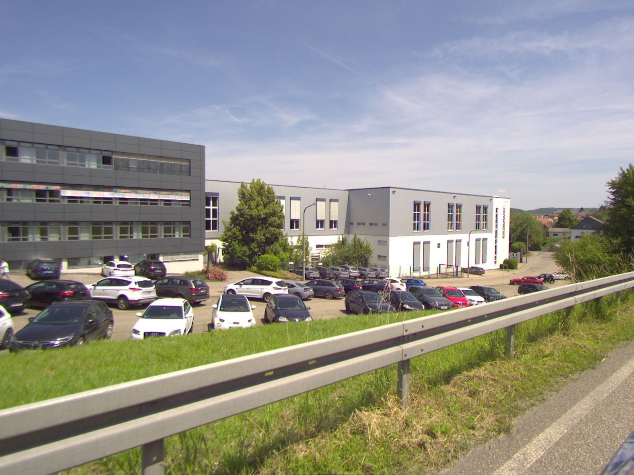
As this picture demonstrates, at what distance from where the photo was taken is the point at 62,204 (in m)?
36.2

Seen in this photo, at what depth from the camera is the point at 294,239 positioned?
6444 cm

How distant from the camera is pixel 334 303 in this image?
28.8m

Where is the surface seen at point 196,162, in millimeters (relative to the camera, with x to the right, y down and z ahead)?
(-13160, -7915, 43705)

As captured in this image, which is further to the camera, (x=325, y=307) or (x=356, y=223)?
(x=356, y=223)

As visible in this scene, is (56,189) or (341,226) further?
(341,226)

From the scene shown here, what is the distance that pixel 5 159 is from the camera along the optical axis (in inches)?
1402

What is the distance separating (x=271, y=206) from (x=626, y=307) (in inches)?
1783

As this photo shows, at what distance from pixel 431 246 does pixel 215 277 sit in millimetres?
45424

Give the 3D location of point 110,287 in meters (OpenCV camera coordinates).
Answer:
(-11.29, 2.63, 22.07)

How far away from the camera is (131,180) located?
39.7 meters

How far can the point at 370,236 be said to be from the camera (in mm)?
67929

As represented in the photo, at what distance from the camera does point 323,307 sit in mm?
26378

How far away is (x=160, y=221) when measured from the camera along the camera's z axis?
4164 cm

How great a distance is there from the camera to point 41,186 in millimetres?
35336

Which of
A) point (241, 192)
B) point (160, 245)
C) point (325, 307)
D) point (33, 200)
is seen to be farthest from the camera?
point (241, 192)

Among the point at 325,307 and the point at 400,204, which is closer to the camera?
the point at 325,307

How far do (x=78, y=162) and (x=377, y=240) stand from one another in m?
43.7

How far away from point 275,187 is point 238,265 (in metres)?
15.1

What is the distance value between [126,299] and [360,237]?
169ft

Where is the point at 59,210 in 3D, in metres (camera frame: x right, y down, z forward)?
(-22.92, -2.32, 36.06)

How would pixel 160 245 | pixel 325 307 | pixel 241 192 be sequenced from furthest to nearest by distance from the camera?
pixel 241 192
pixel 160 245
pixel 325 307

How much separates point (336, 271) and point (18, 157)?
111ft
